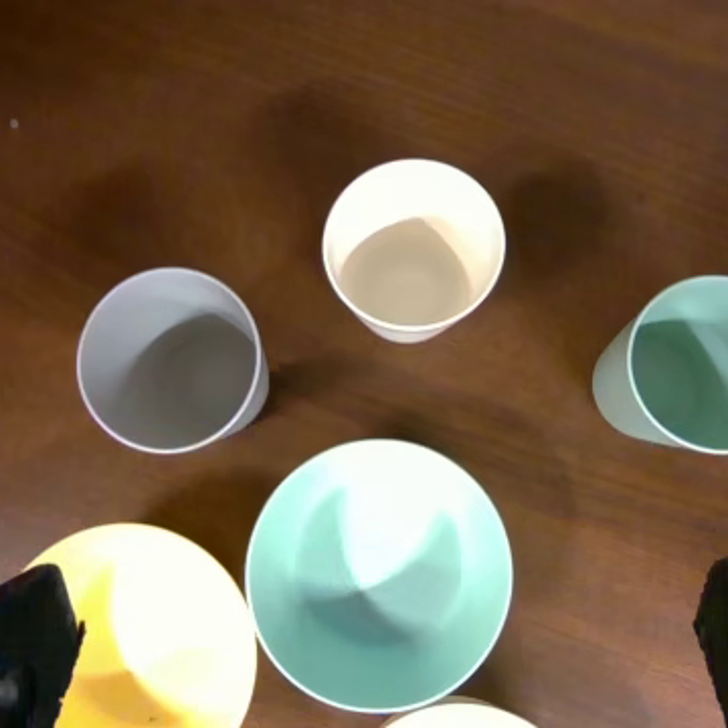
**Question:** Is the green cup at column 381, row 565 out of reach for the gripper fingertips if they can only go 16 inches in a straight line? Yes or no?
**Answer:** No.

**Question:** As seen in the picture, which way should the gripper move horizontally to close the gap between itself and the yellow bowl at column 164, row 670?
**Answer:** left

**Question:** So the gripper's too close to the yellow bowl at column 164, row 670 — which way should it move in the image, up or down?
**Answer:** up

